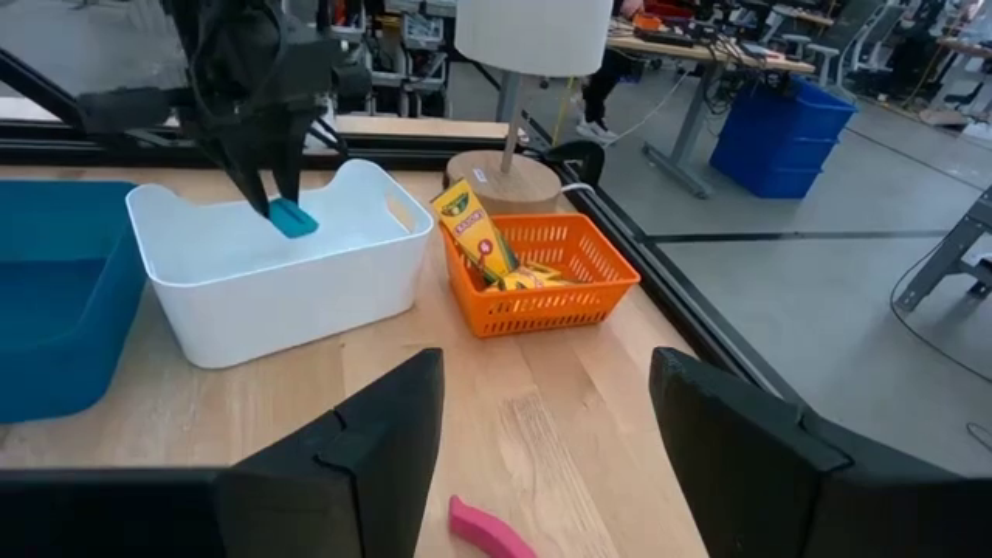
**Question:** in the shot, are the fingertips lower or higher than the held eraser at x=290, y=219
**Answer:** Lower.

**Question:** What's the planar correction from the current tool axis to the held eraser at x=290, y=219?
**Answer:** Left by 17.4 centimetres, down by 3.7 centimetres.

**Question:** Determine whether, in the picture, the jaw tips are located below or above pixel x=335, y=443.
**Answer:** Above.

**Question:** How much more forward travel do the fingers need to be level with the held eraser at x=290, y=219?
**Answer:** Around 28.7 centimetres.

